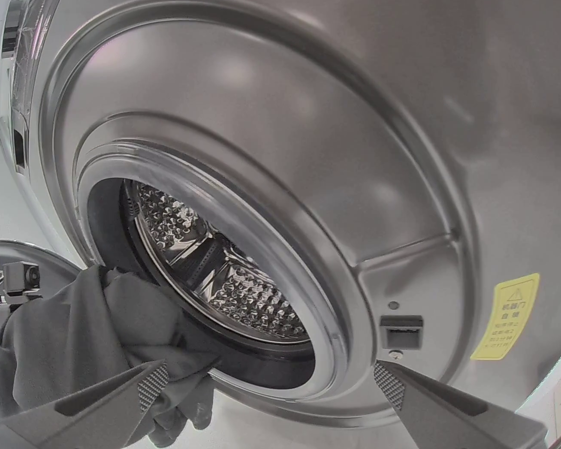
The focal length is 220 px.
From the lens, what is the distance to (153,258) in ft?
1.065

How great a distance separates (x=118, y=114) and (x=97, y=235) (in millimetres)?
185

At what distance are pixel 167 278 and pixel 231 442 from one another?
47.4cm

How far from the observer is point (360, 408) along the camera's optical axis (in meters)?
0.164

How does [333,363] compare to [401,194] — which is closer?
[401,194]

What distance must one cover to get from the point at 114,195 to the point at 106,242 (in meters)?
0.069

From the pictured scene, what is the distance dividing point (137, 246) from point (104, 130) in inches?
8.99

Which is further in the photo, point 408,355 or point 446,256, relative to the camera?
point 408,355

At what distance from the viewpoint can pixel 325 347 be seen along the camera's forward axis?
0.128 metres

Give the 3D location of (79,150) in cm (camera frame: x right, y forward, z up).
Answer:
(-16.1, 13.8, 6.6)

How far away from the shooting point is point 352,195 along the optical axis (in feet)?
0.253

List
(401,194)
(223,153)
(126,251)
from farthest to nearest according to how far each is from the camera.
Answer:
(126,251) → (223,153) → (401,194)

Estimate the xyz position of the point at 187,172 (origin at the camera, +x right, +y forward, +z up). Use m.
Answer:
(-0.044, 0.101, 0.026)

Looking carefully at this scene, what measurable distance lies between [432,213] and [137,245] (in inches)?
13.87

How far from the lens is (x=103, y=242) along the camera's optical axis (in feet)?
0.751

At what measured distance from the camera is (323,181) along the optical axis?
0.261 ft

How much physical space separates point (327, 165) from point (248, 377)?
0.968ft

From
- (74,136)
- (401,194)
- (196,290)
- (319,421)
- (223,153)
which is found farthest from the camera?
(196,290)

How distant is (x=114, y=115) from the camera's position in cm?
10.4

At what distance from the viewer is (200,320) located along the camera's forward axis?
33.4cm

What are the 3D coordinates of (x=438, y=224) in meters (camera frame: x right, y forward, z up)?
(0.052, 0.065, 0.001)

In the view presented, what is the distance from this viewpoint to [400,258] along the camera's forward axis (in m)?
0.080
